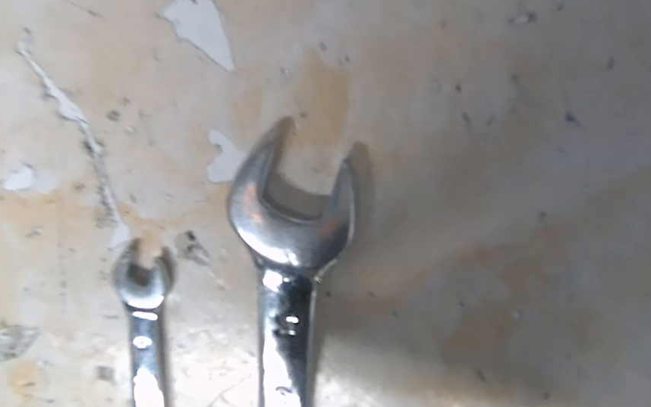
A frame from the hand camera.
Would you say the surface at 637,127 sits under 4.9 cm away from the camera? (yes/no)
No
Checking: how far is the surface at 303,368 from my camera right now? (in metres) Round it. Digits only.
0.13
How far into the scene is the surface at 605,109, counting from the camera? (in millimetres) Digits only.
117
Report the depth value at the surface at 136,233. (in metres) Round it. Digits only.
0.13
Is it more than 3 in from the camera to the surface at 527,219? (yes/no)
Yes
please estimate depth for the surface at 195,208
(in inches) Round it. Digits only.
5
